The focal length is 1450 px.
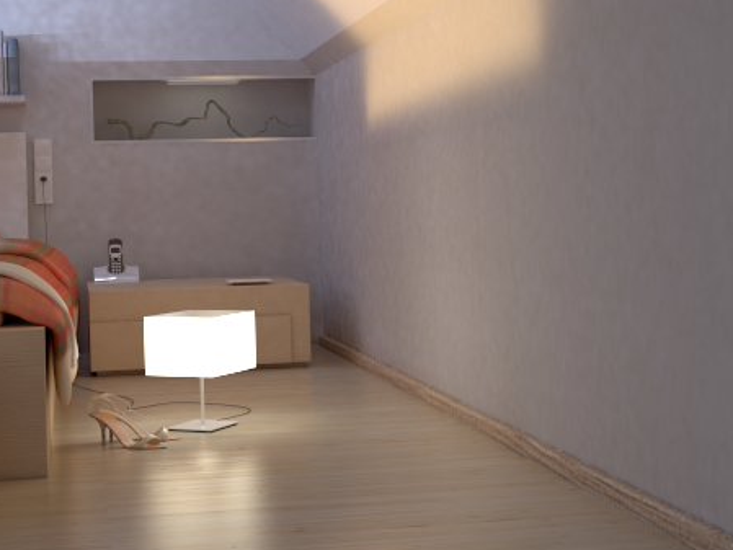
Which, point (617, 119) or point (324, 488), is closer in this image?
point (617, 119)

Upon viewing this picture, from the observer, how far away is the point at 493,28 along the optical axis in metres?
3.82

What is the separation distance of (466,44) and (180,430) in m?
1.37

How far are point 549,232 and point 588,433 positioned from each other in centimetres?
50

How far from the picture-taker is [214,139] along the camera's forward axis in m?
6.55

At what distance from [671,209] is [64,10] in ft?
14.0

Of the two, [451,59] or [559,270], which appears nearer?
[559,270]

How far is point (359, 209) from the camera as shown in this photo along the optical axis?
18.7ft

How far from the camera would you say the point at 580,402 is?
3273 millimetres

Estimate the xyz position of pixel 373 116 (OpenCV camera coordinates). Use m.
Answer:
(0.02, -0.59, 5.39)

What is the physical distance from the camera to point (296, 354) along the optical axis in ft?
18.7

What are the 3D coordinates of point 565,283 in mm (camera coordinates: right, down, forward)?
(457, 18, 3338)

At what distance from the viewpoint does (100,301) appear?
555cm

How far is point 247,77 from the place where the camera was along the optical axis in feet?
21.5

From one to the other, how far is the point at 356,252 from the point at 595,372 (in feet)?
8.83

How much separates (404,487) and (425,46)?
1760mm

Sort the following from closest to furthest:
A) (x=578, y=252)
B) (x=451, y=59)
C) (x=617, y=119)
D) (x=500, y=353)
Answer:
(x=617, y=119) → (x=578, y=252) → (x=500, y=353) → (x=451, y=59)

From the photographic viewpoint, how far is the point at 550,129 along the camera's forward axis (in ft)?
11.1

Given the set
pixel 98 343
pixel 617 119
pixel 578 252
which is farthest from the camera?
pixel 98 343

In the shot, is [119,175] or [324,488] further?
[119,175]

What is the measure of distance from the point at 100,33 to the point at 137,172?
2.11 ft

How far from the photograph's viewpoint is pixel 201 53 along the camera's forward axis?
257 inches

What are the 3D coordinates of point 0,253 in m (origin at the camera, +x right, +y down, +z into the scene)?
(-1.35, -0.08, 5.31)
